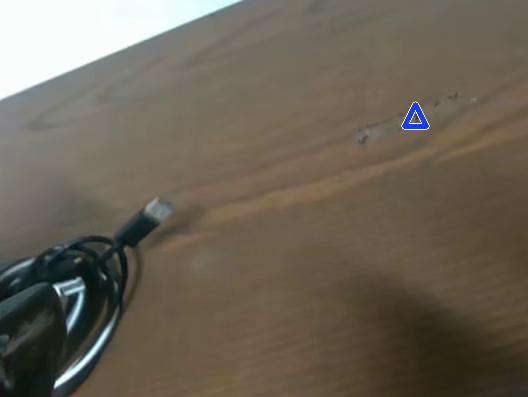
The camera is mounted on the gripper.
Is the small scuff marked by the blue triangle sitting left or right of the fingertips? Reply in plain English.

Right, as far as I can tell.

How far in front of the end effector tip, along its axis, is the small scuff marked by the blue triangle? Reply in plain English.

Looks like 23.3 cm.

